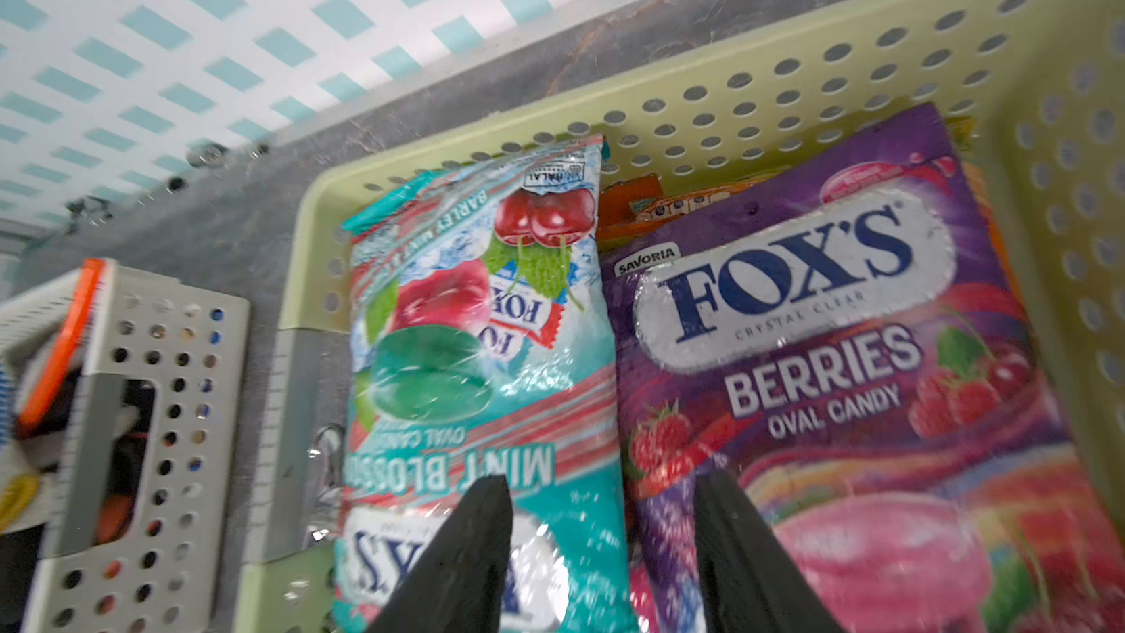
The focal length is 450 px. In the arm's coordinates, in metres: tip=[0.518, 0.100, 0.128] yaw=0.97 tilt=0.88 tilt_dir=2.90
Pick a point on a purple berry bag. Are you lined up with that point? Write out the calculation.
Purple berry bag: pixel (826, 353)
Where the gripper would land, going straight down: (664, 487)
Gap right in the image ~ 0.049 m
Gap up in the image ~ 0.035 m
Image right, in the arm's axes = (cos(yaw), sin(yaw)) = (cos(0.97), sin(0.97)) = (0.565, 0.825)
Image up, in the arm's axes = (-sin(yaw), cos(yaw)) = (-0.825, 0.565)
Move = gap right * image right + gap up * image up = 0.049 * (0.565, 0.825) + 0.035 * (-0.825, 0.565) = (-0.001, 0.060) m
New position = tip + move = (0.518, 0.100) + (-0.001, 0.060) = (0.517, 0.160) m
Length of the move = sqrt((-0.001)**2 + 0.060**2) = 0.060 m
Lined up (within 0.02 m)? 0.060 >= 0.02, so no
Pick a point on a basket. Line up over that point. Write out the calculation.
Basket: pixel (1088, 37)
Where the gripper would land, going straight down: (664, 487)
Gap right in the image ~ 0.126 m
Gap up in the image ~ 0.112 m
Image right, in the arm's axes = (cos(yaw), sin(yaw)) = (cos(0.97), sin(0.97)) = (0.565, 0.825)
Image up, in the arm's axes = (-sin(yaw), cos(yaw)) = (-0.825, 0.565)
Move = gap right * image right + gap up * image up = 0.126 * (0.565, 0.825) + 0.112 * (-0.825, 0.565) = (-0.021, 0.167) m
New position = tip + move = (0.518, 0.100) + (-0.021, 0.167) = (0.497, 0.267) m
Length of the move = sqrt((-0.021)**2 + 0.167**2) = 0.168 m
Lined up before the move (within 0.02 m)? 0.168 >= 0.02, so no
